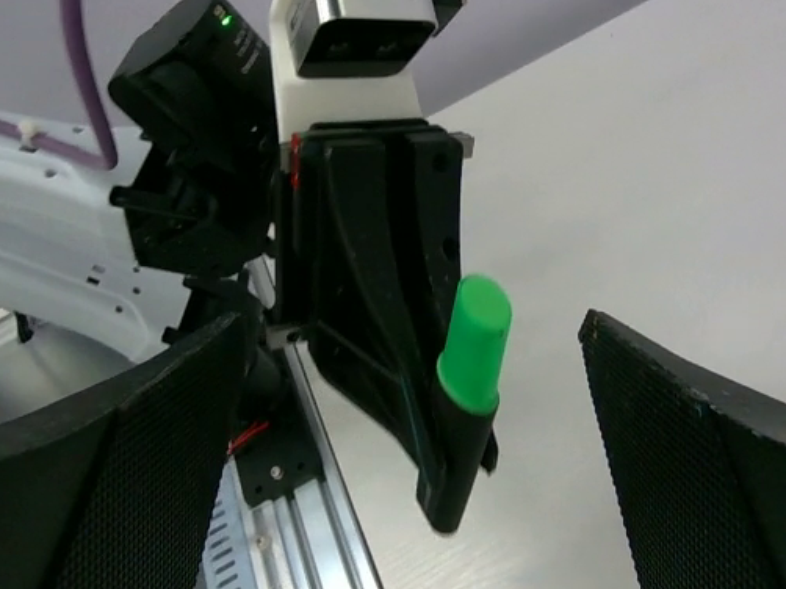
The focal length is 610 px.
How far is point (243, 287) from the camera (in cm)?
48.9
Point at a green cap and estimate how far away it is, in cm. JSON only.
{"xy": [470, 365], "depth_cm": 17.8}
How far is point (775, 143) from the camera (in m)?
0.593
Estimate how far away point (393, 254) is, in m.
0.217
